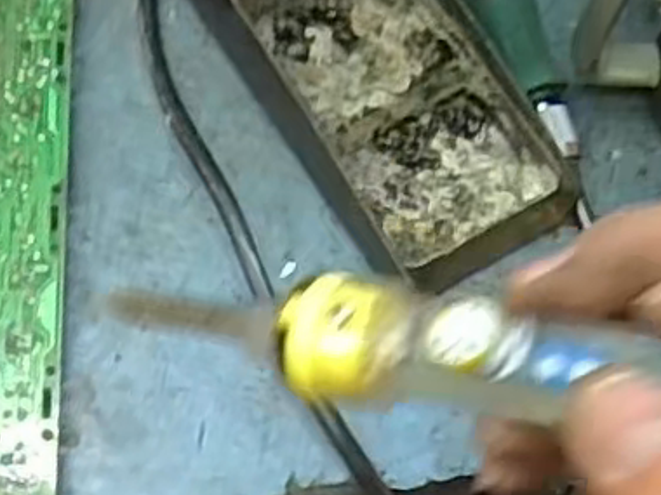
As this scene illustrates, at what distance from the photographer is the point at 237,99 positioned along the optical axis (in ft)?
1.25

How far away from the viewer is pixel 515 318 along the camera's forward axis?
7.84 inches

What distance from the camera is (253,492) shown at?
1.064 feet

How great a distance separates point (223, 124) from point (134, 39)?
0.05 m

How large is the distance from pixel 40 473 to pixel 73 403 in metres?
0.03

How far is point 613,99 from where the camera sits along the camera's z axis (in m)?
0.39

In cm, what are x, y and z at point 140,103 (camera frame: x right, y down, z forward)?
(-6.6, -4.9, 37.6)

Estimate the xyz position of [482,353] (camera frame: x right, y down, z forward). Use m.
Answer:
(0.027, 0.019, 0.199)

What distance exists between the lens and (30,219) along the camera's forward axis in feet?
1.13

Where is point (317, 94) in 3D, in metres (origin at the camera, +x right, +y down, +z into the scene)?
(-0.005, -0.051, 0.372)

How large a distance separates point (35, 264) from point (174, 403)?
6.1cm

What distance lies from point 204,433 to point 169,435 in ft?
0.04

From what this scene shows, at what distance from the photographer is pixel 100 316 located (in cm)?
34.3

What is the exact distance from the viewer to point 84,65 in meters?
0.38

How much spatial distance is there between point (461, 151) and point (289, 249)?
6.7 centimetres

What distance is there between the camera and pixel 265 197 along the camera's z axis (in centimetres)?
36.5

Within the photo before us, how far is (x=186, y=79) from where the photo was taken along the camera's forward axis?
381 millimetres
